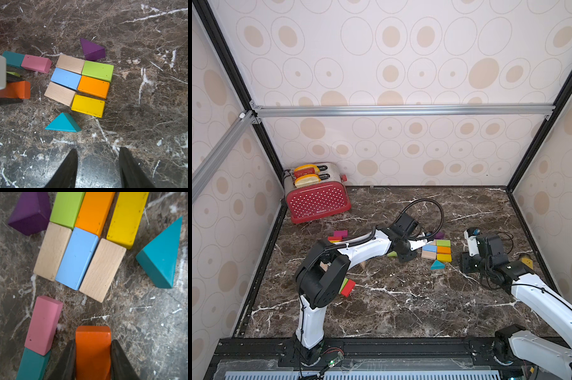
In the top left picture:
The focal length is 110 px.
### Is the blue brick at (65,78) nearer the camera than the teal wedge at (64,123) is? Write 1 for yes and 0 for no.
0

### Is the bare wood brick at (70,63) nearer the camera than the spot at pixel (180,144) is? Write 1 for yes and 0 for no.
0

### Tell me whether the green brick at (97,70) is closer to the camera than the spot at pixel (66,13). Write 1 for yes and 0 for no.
1

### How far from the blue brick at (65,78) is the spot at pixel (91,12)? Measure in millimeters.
175 mm

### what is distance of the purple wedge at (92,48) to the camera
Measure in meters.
0.205 m

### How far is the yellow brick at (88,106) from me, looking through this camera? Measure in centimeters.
19.6 cm

